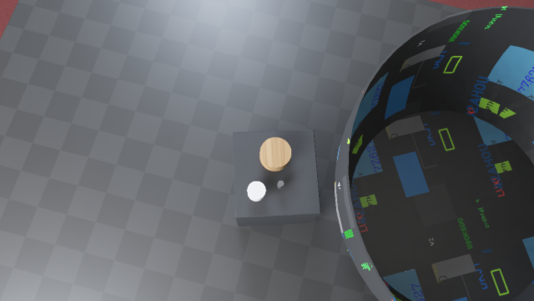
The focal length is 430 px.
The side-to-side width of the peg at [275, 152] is 1 inch.
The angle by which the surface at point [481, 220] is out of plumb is 90 degrees.
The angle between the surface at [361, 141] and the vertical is 27 degrees.
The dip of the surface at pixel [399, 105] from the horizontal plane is 64 degrees.
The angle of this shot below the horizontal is 74 degrees.
